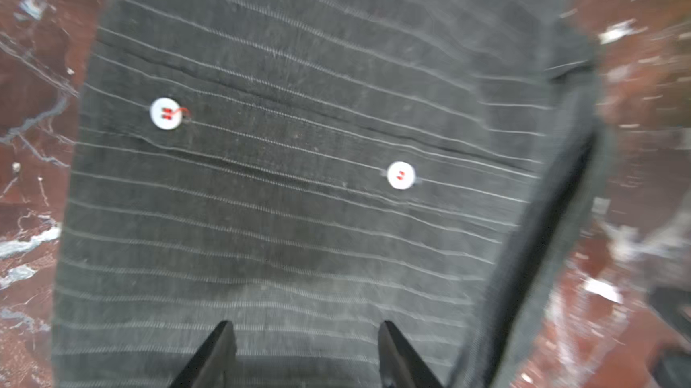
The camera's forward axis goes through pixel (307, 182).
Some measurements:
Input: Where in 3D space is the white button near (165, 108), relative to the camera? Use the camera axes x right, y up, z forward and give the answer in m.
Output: (-0.058, 0.029, 0.111)
